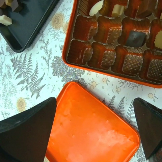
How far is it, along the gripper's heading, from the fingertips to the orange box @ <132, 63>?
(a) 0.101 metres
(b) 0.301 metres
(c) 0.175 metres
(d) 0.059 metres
a
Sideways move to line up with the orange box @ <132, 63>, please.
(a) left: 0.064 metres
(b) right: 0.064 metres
b
